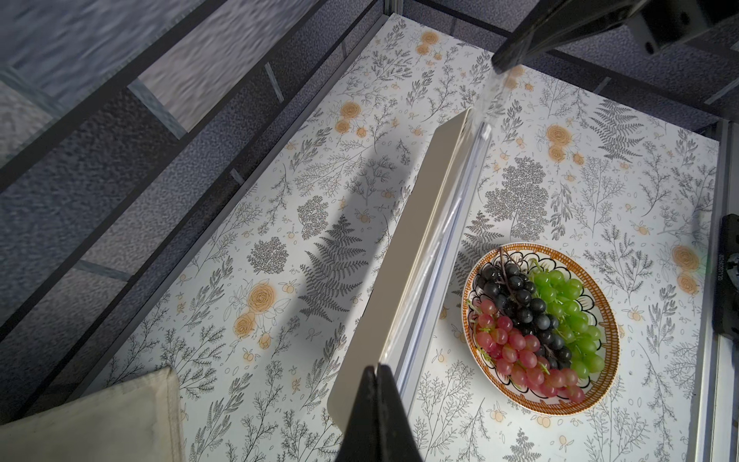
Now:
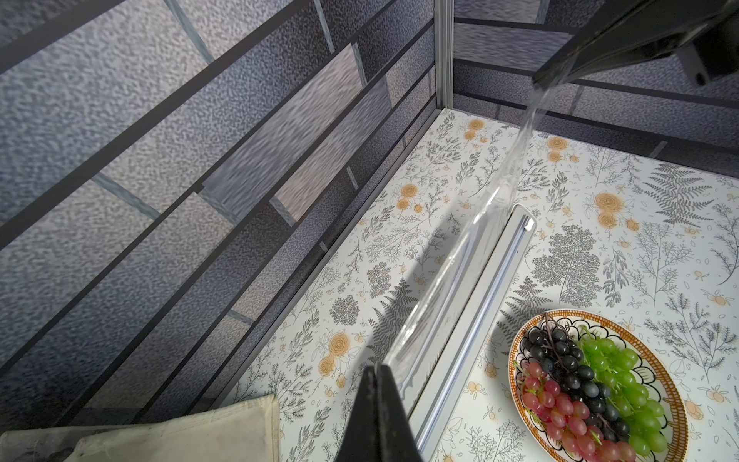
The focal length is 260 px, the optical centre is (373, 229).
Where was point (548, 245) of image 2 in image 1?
[501, 178]
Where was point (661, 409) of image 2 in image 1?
[598, 333]
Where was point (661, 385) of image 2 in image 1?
[599, 310]
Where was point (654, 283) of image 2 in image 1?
[593, 216]
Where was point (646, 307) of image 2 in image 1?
[586, 239]
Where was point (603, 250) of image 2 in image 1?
[551, 183]
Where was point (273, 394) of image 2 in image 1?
[168, 367]
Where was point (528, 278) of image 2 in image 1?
[480, 213]
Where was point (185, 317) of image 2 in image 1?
out of view
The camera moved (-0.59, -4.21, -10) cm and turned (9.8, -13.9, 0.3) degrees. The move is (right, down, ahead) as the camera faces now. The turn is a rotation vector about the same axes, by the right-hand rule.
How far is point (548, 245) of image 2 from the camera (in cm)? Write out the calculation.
Match in image 1: (501, 178)
Lens distortion: small
Without the rotation = (501, 178) rotated by (-9.8, 13.9, -0.3) degrees = (588, 218)
Parallax in x = 588 - 548 = 40 px
Pixels from centre = 588 - 373 = 215 px
Depth = (focal length * move right - pixels from centre * move ahead) / parallax = (260 * (-0.59) - 215 * (-10)) / 40 = (-153.4 - (-2150)) / 40 = 1996.6 / 40 = 49.9 cm
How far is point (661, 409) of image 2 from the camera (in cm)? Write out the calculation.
Match in image 1: (598, 333)
Lens distortion: small, but non-square pixels can throw off triangulation
Estimated depth ~ 32.8 cm
